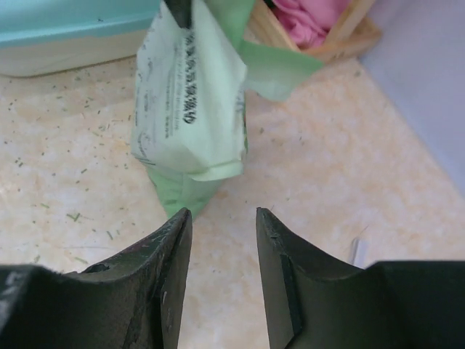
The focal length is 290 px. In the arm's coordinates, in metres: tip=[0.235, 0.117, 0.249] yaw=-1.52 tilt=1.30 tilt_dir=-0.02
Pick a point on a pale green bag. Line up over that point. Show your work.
Pale green bag: pixel (196, 70)
Where the gripper would land: (181, 267)
Gap right in the picture ≈ -0.017 m, ignoring height (the point only appears right of the landing spot because of the viewpoint)
Gap up in the picture ≈ 0.128 m
Picture right, in the arm's axes = (cos(yaw), sin(yaw)) = (cos(-1.52), sin(-1.52)) = (0.051, -0.999)
Picture up, in the arm's axes = (-sin(yaw), cos(yaw)) = (0.999, 0.051)
Move = gap right * picture right + gap up * picture up = -0.017 * (0.051, -0.999) + 0.128 * (0.999, 0.051) = (0.127, 0.024) m
Goal = tip + move = (0.235, 0.117) + (0.127, 0.024) = (0.362, 0.141) m
Distance to move = sqrt(0.127^2 + 0.024^2) = 0.129 m
Lined up to begin with (within 0.02 m)? 0.129 >= 0.02, so no
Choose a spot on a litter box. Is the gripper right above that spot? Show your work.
Litter box: pixel (47, 35)
Where the gripper would land: (181, 267)
Gap right in the picture ≈ -0.186 m
Gap up in the picture ≈ 0.249 m
Picture right, in the arm's axes = (cos(yaw), sin(yaw)) = (cos(-1.52), sin(-1.52)) = (0.051, -0.999)
Picture up, in the arm's axes = (-sin(yaw), cos(yaw)) = (0.999, 0.051)
Move = gap right * picture right + gap up * picture up = -0.186 * (0.051, -0.999) + 0.249 * (0.999, 0.051) = (0.239, 0.199) m
Goal = tip + move = (0.235, 0.117) + (0.239, 0.199) = (0.474, 0.316) m
Distance to move = sqrt(0.239^2 + 0.199^2) = 0.311 m
Lined up (within 0.02 m)? 0.311 >= 0.02, so no
